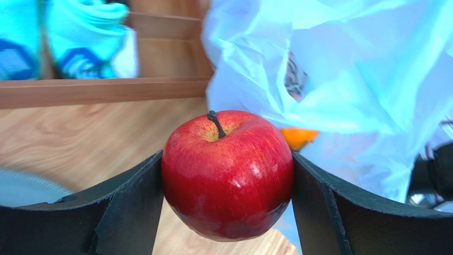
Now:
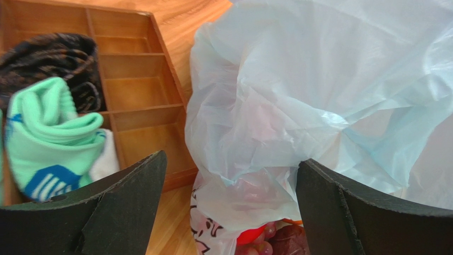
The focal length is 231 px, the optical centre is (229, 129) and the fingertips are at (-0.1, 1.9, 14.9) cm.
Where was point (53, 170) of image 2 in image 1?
[82, 51]
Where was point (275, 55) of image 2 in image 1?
out of view
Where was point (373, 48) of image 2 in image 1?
out of view
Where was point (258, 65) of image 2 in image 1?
out of view
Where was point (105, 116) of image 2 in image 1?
[128, 15]
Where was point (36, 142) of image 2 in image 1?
[72, 17]
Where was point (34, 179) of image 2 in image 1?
[65, 57]
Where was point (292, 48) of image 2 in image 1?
out of view
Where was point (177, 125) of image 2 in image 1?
[193, 42]
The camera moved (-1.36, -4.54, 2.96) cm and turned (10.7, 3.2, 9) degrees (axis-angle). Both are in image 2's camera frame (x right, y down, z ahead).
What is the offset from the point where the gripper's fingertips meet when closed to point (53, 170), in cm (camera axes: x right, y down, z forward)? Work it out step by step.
In image 1: (82, 51)
Lens distortion: small
With the camera's turn undone = (82, 51) rotated by (-10.7, -3.2, -9) degrees = (62, 119)
Shift in y = 119 - 170 = -51 px
Pixels from centre = 119 - 129 = -10 px
Depth = (focal length × move down - pixels from centre × move ahead) / shift = (231 × (-4.54) - (-10) × 2.96) / (-51) = (-1048.74 - (-29.6)) / (-51) = -1019.14 / (-51) = 20.0 cm
Right of the camera ≈ -15.5 cm
Down from the camera ≈ 3.6 cm
From the fingertips = (right, down, depth) - fingertips = (-15.5, 3.6, 20.0) - (-0.1, 1.9, 14.9) = (-15.4, 1.7, 5.1) cm
Between the fingers? no
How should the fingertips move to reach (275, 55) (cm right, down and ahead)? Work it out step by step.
In image 1: out of view, so can't triangulate
Estimated depth ≈ 16.0 cm
Right of the camera = (x - centre x) × depth / focal length = (275 - 229) × 16.0 / 231 = 3.2 cm
Down from the camera = (y - centre y) × depth / focal length = (55 - 129) × 16.0 / 231 = -5.1 cm
From the fingertips = (right, down, depth) - fingertips = (3.2, -5.1, 16.0) - (-0.1, 1.9, 14.9) = (3.3, -7.0, 1.1) cm
Between the fingers? no
